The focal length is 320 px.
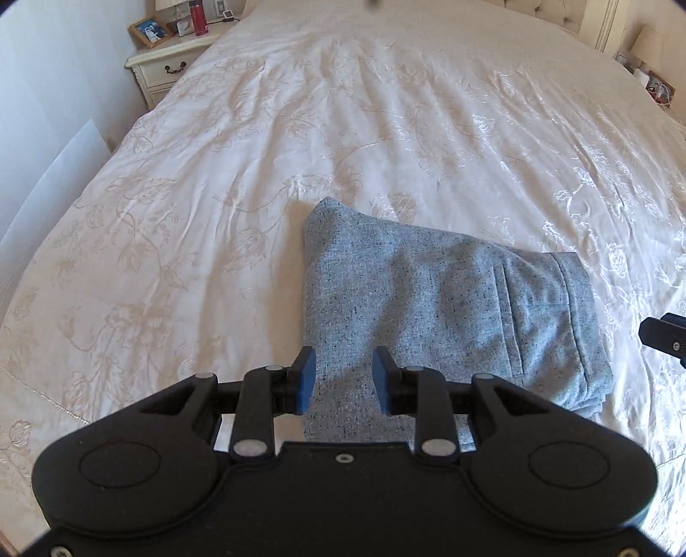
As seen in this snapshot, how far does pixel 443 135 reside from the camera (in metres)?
0.442

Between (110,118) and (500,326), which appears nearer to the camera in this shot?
(500,326)

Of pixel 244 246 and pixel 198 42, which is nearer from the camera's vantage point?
pixel 244 246

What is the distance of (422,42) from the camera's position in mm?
643

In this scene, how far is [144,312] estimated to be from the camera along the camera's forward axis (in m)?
0.285

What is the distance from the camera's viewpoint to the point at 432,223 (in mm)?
354

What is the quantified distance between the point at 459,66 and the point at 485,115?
0.216 m

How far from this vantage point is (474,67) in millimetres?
582

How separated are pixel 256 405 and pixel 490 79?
2.457ft

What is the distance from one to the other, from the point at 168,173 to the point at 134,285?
176mm

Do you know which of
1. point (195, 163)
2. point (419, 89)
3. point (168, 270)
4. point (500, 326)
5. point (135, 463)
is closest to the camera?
point (135, 463)

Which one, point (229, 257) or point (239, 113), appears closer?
point (229, 257)

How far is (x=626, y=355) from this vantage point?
263 mm

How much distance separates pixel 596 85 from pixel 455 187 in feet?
2.604

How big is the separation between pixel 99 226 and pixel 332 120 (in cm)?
38.0

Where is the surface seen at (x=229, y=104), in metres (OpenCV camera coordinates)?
(-0.226, -0.312, 0.474)

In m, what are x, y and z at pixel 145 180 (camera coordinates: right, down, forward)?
(-0.304, -0.145, 0.371)

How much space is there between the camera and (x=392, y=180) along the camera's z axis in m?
0.384

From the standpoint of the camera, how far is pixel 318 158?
39.7cm

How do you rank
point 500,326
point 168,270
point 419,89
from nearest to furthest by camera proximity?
point 500,326, point 168,270, point 419,89

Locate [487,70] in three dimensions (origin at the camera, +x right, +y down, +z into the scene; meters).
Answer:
(0.298, -0.483, 0.577)

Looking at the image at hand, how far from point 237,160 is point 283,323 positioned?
246 mm

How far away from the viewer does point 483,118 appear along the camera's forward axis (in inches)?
18.89
